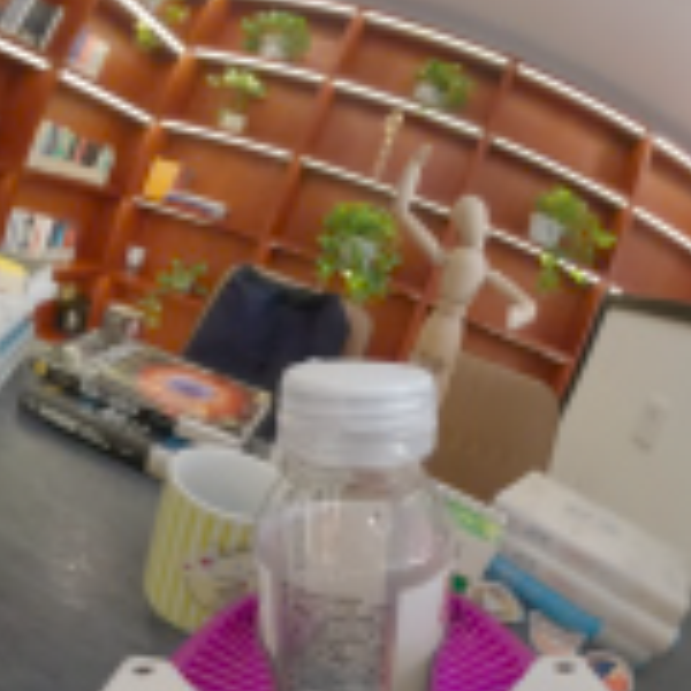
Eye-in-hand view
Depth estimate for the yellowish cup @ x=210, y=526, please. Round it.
~10 in
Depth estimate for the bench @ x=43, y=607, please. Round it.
~9 in
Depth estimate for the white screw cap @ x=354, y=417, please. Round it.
~4 in
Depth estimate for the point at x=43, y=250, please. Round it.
~81 in
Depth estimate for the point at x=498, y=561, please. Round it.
~17 in
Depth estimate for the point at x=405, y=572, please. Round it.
~4 in
